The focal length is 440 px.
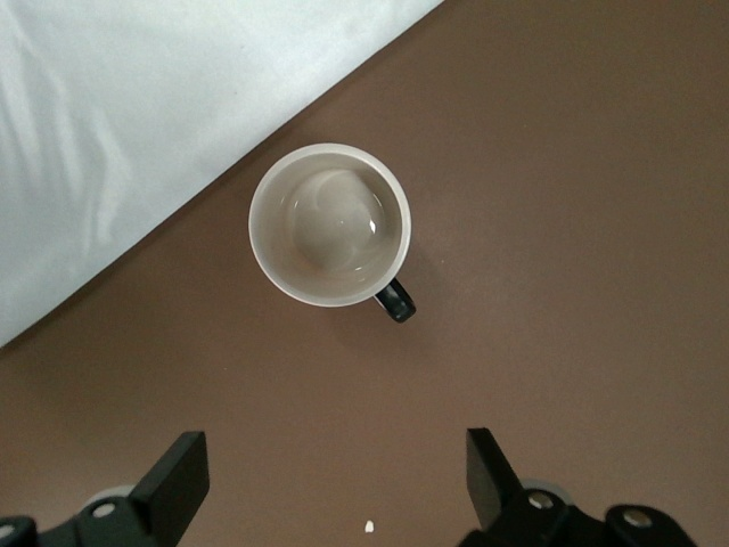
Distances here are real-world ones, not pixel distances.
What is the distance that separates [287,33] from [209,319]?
0.226 metres

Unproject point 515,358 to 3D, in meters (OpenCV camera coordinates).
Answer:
(0.118, 0.066, 0.351)

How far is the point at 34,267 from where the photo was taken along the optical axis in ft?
1.135

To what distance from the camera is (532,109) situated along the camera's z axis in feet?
1.072

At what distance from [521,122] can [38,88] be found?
0.364 m

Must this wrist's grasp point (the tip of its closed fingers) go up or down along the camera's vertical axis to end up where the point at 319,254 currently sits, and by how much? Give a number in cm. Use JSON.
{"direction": "up", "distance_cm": 7.6}

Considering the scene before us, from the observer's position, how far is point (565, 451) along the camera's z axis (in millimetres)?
360

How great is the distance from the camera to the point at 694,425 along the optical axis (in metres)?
0.355

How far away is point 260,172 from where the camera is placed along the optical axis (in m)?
0.337

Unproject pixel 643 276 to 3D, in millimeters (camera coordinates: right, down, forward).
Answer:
(215, 1, 340)

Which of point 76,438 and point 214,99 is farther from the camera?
point 76,438

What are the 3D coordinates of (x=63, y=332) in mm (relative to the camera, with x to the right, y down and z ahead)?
(-247, 46, 355)

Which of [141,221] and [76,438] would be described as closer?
[141,221]

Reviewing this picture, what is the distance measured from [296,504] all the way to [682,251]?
37.2 centimetres

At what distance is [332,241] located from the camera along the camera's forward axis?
342 mm

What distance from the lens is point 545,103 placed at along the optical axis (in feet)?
1.069

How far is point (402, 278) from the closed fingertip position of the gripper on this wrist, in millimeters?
194

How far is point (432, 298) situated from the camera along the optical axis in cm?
34.6

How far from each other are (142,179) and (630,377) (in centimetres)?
41.5

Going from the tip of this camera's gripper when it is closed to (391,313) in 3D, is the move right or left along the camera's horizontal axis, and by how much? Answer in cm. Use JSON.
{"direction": "right", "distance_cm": 2.6}

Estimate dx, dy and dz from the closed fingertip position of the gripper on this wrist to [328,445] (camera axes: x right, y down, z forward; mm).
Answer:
(-21, 80, 199)

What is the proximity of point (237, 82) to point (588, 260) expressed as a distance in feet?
0.982

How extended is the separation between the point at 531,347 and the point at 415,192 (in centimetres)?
15.3

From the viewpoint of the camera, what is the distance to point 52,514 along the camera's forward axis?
37.7 centimetres
